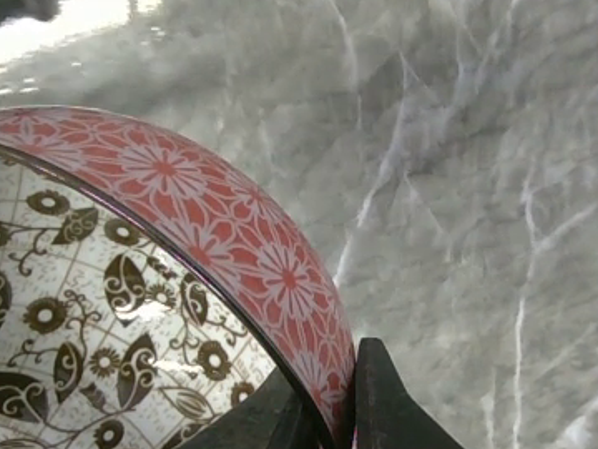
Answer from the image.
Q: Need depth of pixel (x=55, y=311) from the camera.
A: 165 millimeters.
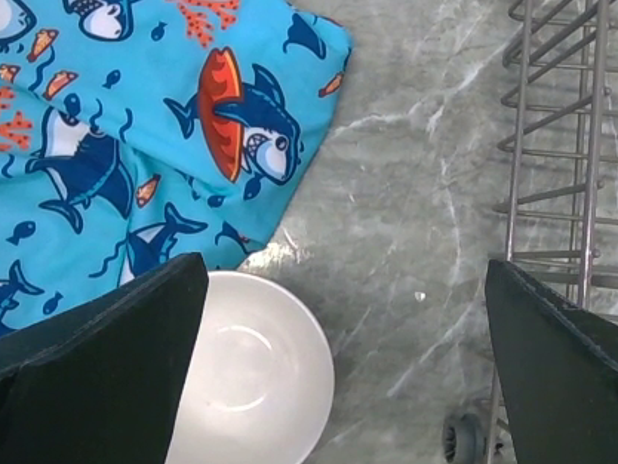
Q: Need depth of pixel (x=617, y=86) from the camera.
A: 397 millimeters.
